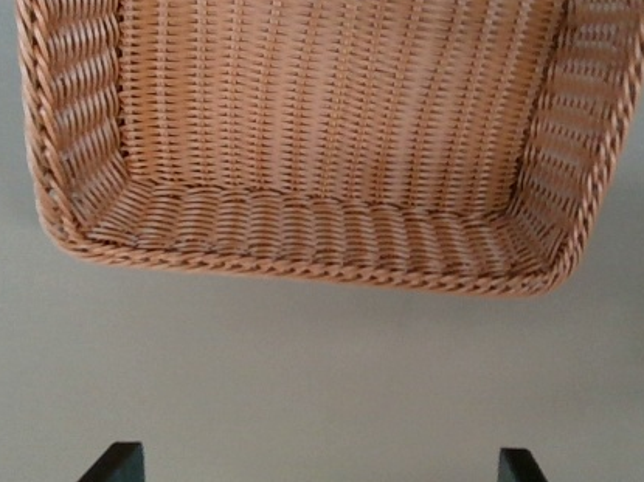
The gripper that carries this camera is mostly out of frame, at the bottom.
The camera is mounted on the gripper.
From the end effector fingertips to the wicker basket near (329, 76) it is 28 cm.
